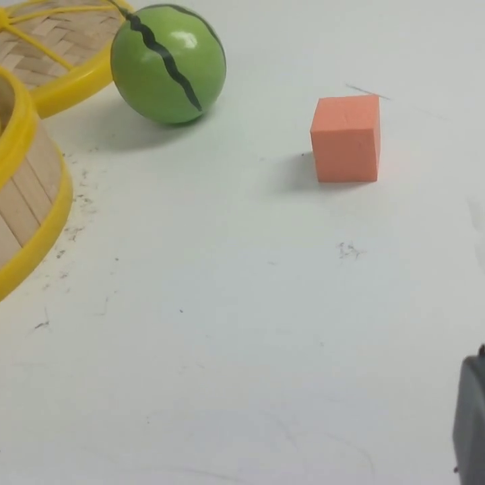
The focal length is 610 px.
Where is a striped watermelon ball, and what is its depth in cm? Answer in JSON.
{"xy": [169, 62], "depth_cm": 36.9}
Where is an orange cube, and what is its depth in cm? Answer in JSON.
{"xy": [345, 125], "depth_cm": 32.2}
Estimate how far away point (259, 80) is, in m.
0.445
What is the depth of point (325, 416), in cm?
24.7
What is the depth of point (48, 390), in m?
0.285
